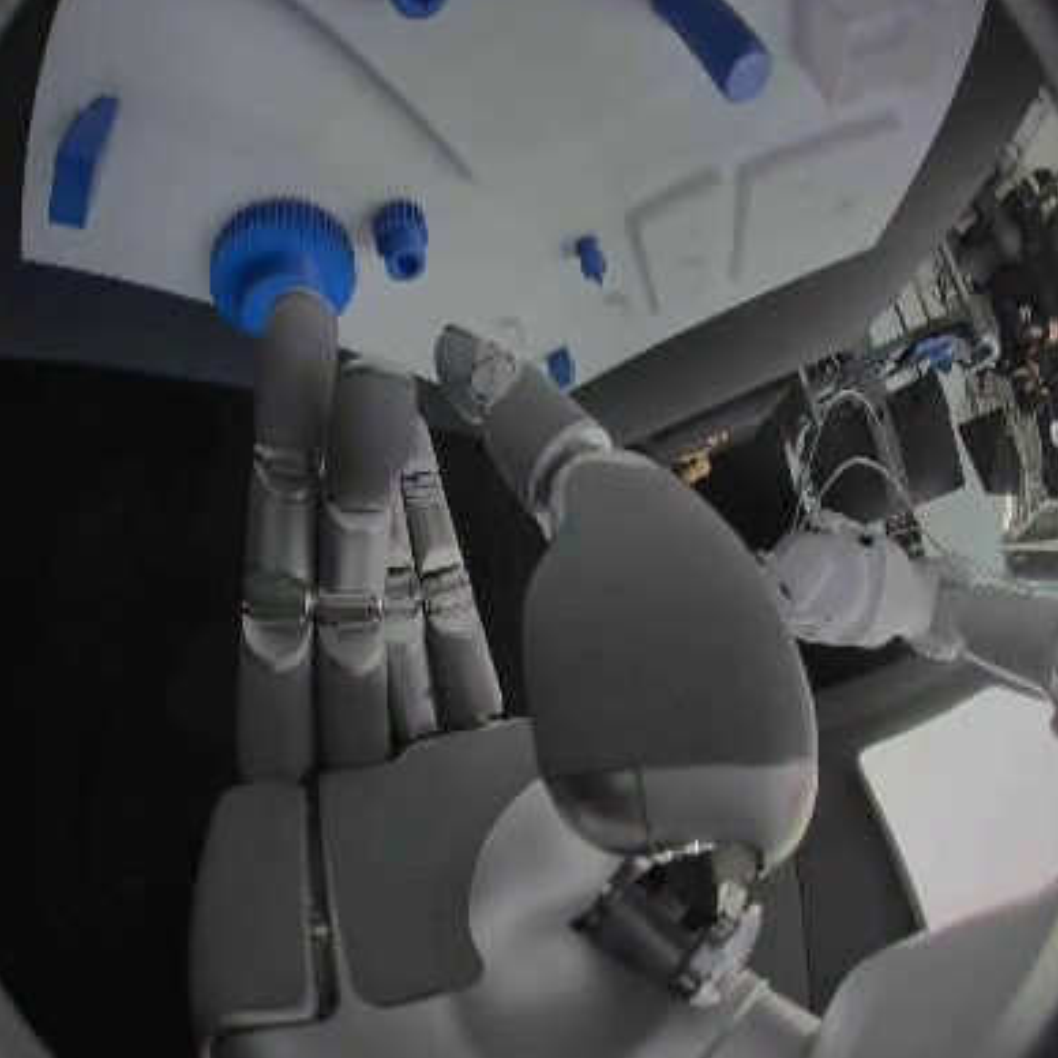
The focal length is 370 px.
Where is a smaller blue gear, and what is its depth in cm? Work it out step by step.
Pixel: (404, 235)
Edges: (399, 200), (399, 279)
Apparent size = 279 - 200 = 79 px
Actual size ≈ 2.6 cm
Depth = focal length · actual size / apparent size = 370 · 2.6 / 79 = 12.2 cm
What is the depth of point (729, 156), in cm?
12.4
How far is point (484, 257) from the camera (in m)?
0.162
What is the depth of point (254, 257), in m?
0.102
